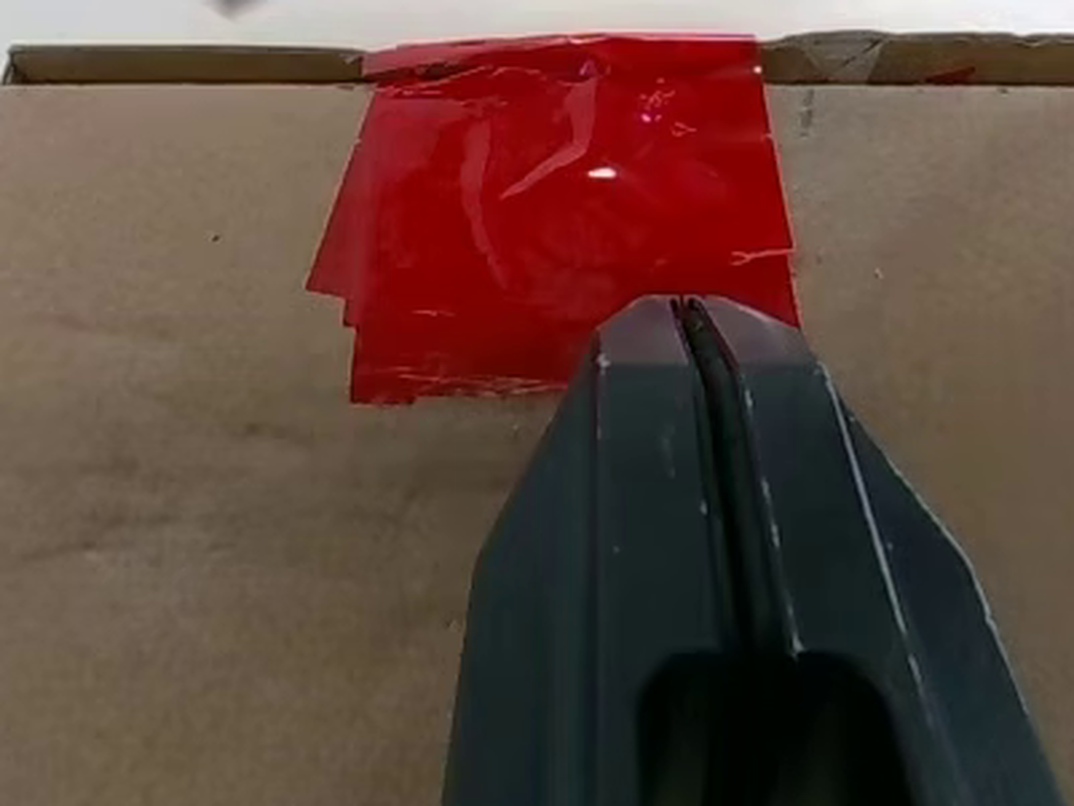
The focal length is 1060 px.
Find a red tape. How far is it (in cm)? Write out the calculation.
Location: (537, 186)
Edges: (328, 230), (779, 193)
Size in the image = √((779 − 328)² + (230 − 193)²) = 453 px
True size ≈ 4.9 cm
Distance = focal length × true size / size in the image = 1060 × 4.9 / 453 = 11.5 cm
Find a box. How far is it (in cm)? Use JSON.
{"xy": [108, 601], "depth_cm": 9.1}
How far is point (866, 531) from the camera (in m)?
0.063
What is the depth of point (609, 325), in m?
0.090
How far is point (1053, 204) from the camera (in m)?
0.116
